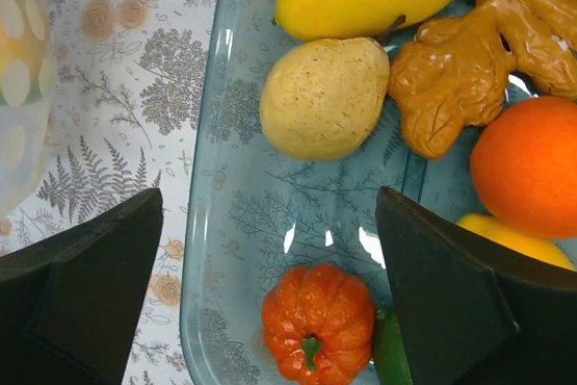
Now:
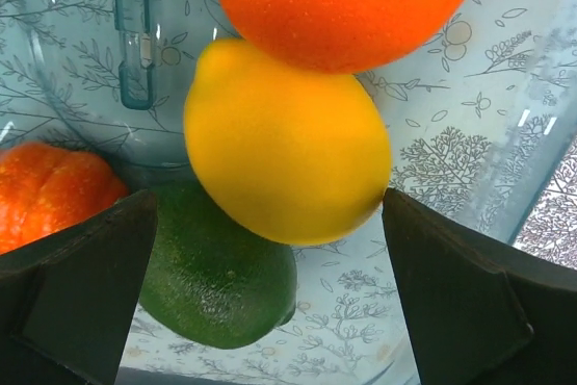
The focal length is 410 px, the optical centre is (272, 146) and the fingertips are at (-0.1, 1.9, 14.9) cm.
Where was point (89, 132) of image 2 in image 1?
[354, 266]
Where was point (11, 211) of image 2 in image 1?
[324, 298]
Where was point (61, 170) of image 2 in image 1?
[348, 282]
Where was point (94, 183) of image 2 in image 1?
[364, 296]
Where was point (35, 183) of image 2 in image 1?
[336, 285]
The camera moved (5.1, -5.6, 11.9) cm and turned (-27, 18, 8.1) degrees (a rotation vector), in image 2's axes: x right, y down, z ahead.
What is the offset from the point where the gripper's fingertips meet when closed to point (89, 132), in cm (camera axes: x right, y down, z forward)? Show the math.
In image 1: (354, 266)
Lens distortion: small
With the camera's turn undone = (354, 266) rotated by (27, -18, -8.1) degrees = (223, 64)
Parallax in x = 223 - 89 = 134 px
Pixels from centre = 223 - 272 = -49 px
Depth = (focal length × move right - pixels from centre × move ahead) / parallax = (410 × 5.1 - (-49) × 11.9) / 134 = (2091 - (-583.1)) / 134 = 2674.1 / 134 = 20.0 cm
Right of the camera = (x - centre x) × depth / focal length = (89 - 272) × 20.0 / 410 = -8.9 cm
Down from the camera = (y - centre y) × depth / focal length = (132 - 146) × 20.0 / 410 = -0.7 cm
Offset = (right, down, depth) - fingertips = (-8.9, -0.7, 20.0) - (-0.1, 1.9, 14.9) = (-8.8, -2.6, 5.1) cm
Would closing now pinch that exact spot? no
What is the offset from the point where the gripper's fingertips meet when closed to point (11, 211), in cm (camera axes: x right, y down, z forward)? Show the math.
In image 1: (324, 298)
Lens distortion: small
With the camera's turn undone = (324, 298) rotated by (27, -18, -8.1) degrees = (199, 98)
Parallax in x = 199 - 11 = 188 px
Pixels from centre = 199 - 272 = -73 px
Depth = (focal length × move right - pixels from centre × move ahead) / parallax = (410 × 5.1 - (-73) × 11.9) / 188 = (2091 - (-868.7)) / 188 = 2959.7 / 188 = 15.7 cm
Right of the camera = (x - centre x) × depth / focal length = (11 - 272) × 15.7 / 410 = -10.0 cm
Down from the camera = (y - centre y) × depth / focal length = (211 - 146) × 15.7 / 410 = 2.5 cm
Offset = (right, down, depth) - fingertips = (-10.0, 2.5, 15.7) - (-0.1, 1.9, 14.9) = (-9.9, 0.6, 0.8) cm
Would closing now pinch that exact spot? no
